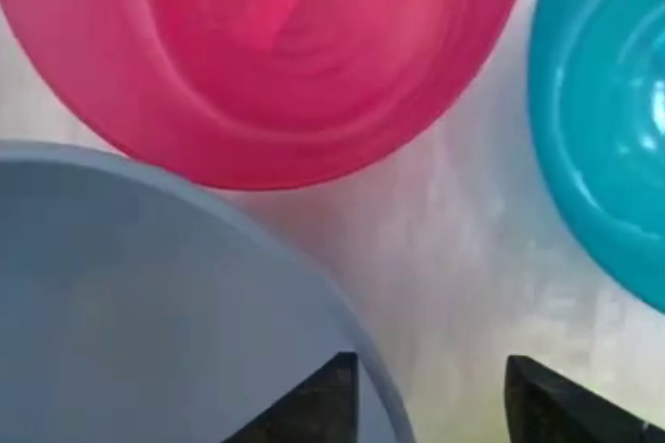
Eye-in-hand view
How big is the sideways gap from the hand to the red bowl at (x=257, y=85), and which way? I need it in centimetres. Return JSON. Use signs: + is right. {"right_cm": -5}
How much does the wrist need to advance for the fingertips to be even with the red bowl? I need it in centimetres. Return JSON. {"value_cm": 8}
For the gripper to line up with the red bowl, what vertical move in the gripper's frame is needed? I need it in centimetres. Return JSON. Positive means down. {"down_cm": -6}
